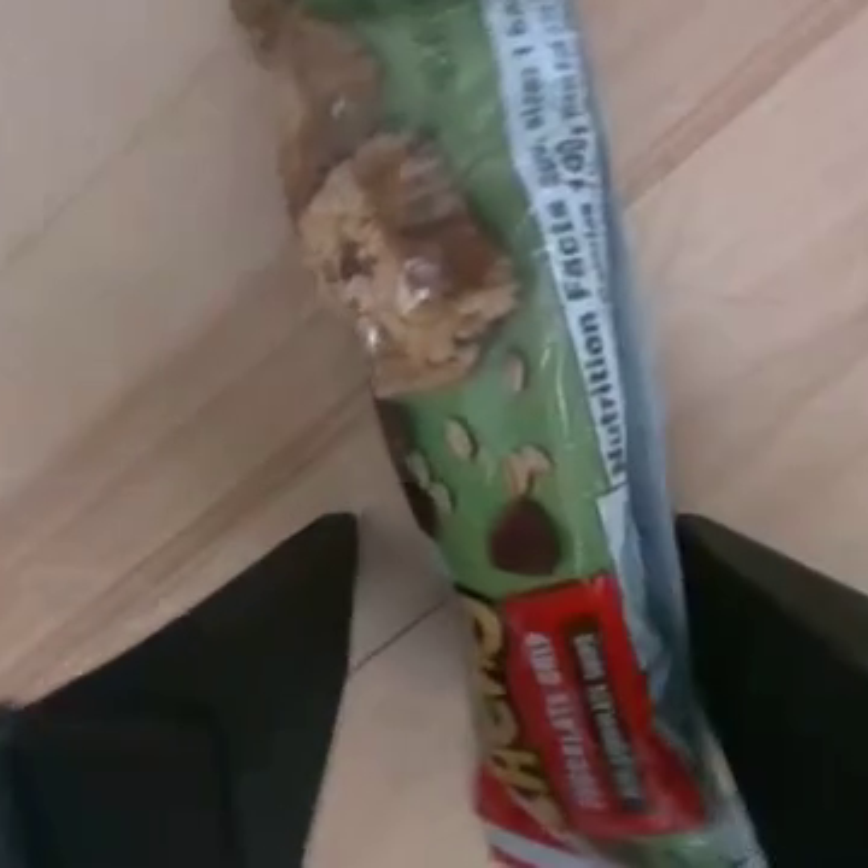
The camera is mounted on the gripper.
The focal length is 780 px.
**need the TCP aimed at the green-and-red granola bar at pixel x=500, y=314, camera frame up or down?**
up

